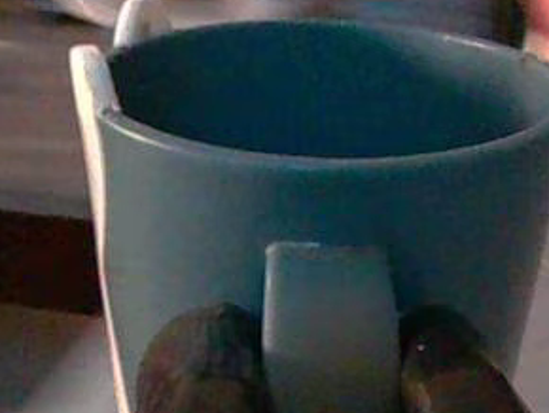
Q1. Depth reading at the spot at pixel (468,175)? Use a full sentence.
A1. The camera is separated from the spot at pixel (468,175) by 3.5 in.

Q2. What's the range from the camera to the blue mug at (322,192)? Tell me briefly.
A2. The depth of the blue mug at (322,192) is 3.4 in.

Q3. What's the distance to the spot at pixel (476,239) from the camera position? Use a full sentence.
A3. The estimated depth of the spot at pixel (476,239) from the camera is 3.8 in.

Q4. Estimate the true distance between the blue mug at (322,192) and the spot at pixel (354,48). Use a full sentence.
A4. The 3D distance between the blue mug at (322,192) and the spot at pixel (354,48) comes to 3.0 in.

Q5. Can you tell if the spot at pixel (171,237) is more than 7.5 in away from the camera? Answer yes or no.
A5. No

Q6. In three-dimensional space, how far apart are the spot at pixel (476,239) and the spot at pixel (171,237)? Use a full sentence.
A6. Taking depth into account, the spot at pixel (476,239) and the spot at pixel (171,237) are 1.5 in apart.

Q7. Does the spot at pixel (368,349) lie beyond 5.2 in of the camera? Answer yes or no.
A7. No

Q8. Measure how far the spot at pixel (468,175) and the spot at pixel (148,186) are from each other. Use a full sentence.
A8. The distance separating the spot at pixel (468,175) and the spot at pixel (148,186) is roughly 1.5 in.

